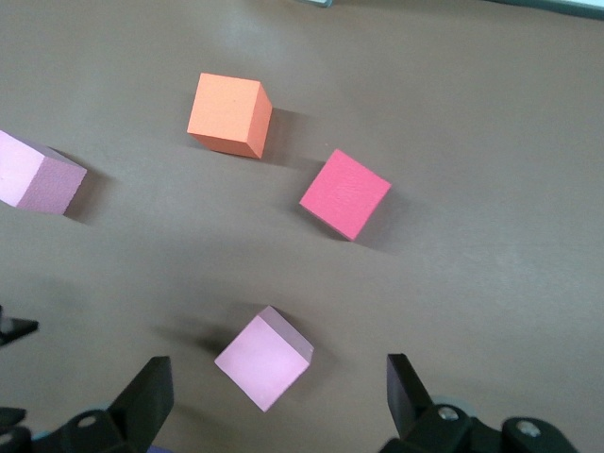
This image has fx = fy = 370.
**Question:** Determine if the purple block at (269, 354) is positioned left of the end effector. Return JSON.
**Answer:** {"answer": true}

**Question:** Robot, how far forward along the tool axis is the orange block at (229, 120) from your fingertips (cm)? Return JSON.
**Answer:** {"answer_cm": 19.2}

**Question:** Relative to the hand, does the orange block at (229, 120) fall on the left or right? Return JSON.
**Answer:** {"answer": "left"}

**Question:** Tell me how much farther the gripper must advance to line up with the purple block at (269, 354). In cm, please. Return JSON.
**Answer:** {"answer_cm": 15.1}

